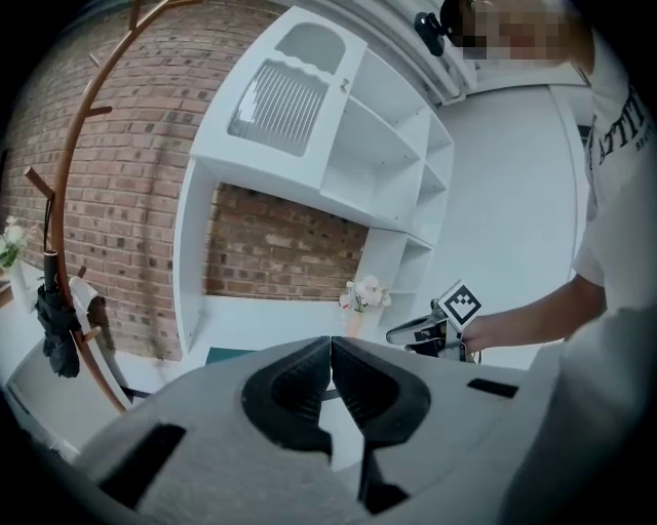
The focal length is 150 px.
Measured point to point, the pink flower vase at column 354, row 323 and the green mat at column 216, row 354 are 52.6 cm apart.
